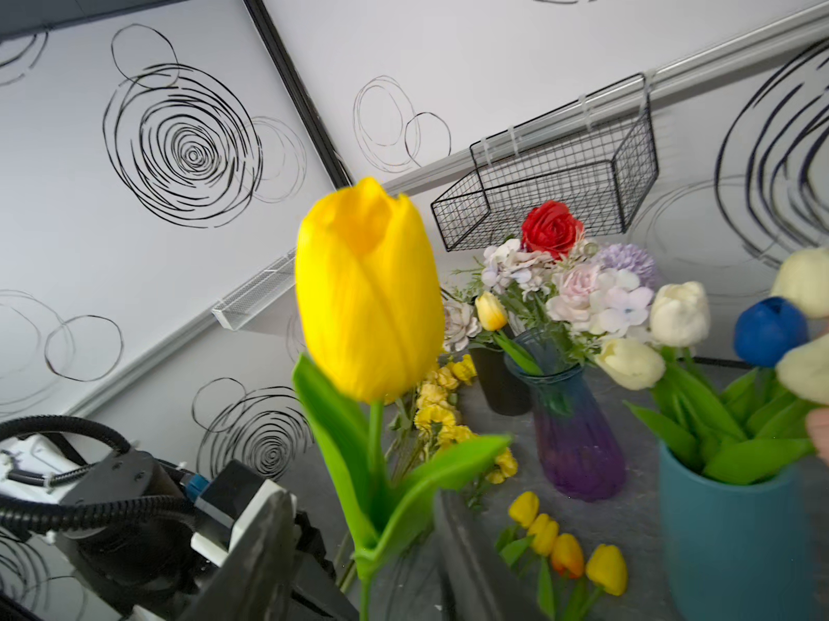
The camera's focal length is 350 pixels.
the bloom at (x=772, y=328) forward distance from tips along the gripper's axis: 0.13 meters
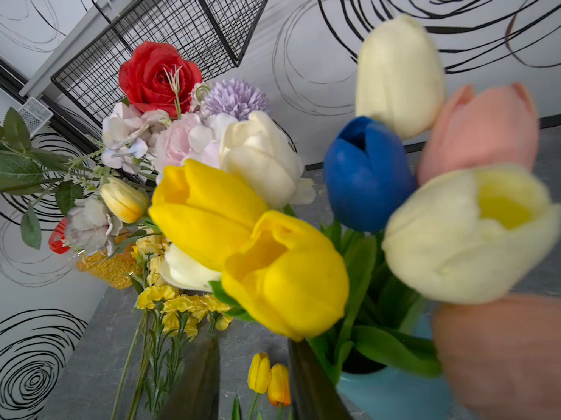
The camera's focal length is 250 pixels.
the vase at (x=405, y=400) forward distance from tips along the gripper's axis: 0.03 meters
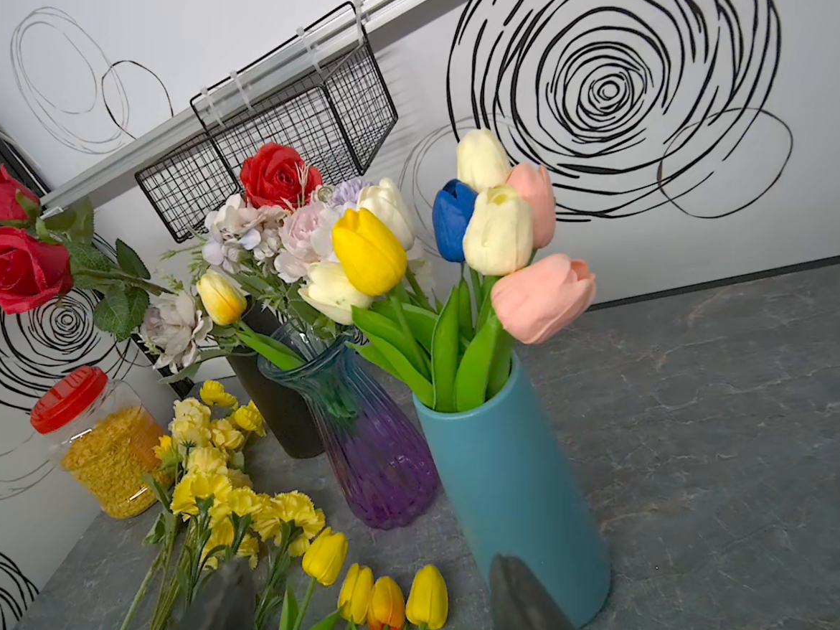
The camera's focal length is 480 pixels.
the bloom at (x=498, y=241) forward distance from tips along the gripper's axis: 0.16 meters
